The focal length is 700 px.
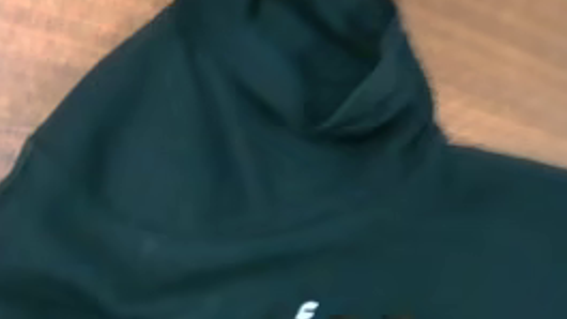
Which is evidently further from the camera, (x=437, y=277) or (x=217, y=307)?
(x=437, y=277)

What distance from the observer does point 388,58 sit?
1.040ft

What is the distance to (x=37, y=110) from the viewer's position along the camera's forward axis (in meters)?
0.290

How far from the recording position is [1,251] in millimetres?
270

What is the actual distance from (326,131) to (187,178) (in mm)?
64

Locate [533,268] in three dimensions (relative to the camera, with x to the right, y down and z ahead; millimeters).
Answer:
(129, 56, 349)

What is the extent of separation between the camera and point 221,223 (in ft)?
0.985

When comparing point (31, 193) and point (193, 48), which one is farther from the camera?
point (193, 48)

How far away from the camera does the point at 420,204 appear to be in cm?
33.2

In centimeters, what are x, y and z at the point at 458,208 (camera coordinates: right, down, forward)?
(8.7, 2.4, 33.9)

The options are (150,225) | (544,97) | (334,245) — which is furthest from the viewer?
(544,97)

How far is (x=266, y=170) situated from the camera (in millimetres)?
308

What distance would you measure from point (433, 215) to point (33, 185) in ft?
0.580

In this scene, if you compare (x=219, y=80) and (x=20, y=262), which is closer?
(x=20, y=262)

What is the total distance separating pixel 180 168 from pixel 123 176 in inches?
0.90

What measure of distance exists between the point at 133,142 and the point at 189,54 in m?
0.044

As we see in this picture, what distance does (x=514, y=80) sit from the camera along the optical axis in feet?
1.227

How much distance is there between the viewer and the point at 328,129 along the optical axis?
312 mm

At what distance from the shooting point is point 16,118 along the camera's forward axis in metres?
0.287

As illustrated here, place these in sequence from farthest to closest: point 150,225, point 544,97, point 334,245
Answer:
point 544,97
point 334,245
point 150,225

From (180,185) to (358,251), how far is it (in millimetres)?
86

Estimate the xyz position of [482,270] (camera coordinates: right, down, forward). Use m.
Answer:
(0.099, 0.055, 0.340)

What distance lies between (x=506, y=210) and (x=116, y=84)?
0.648 ft
